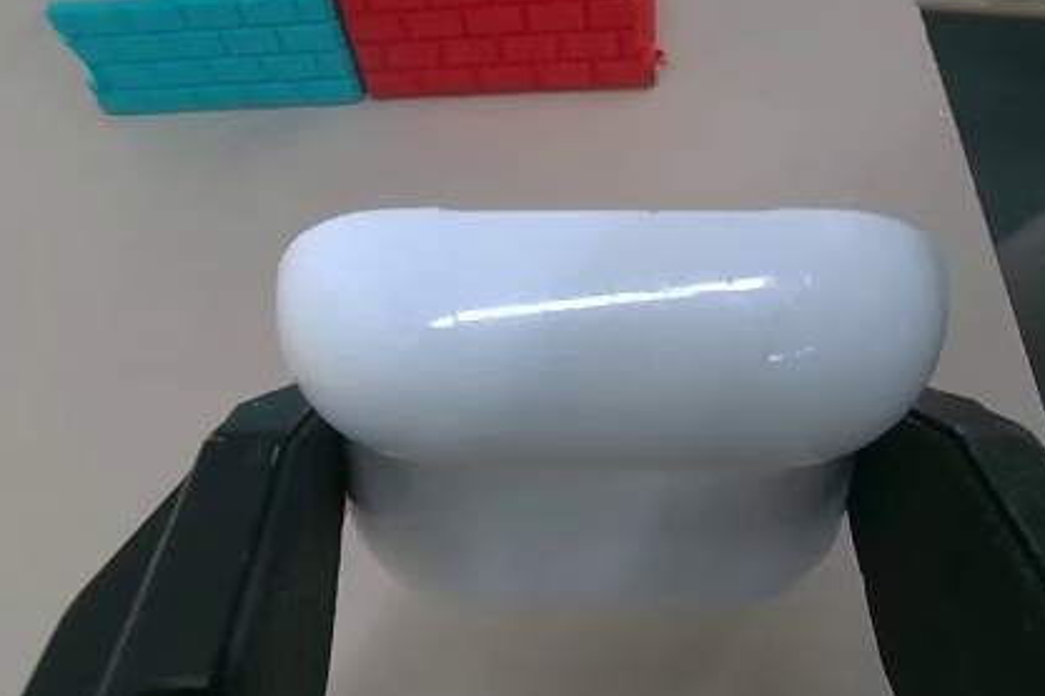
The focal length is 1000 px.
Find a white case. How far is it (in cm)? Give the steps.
Position in the image: (612, 389)
Edge pixels: (311, 406), (908, 406)
Span in pixels = 908 - 311 = 597 px
Real span: about 4.7 cm
Depth = focal length * real span / span in pixels = 1000 * 4.7 / 597 = 7.9 cm
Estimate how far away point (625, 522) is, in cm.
9.2
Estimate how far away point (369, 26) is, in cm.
22.5
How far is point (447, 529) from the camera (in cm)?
9.6
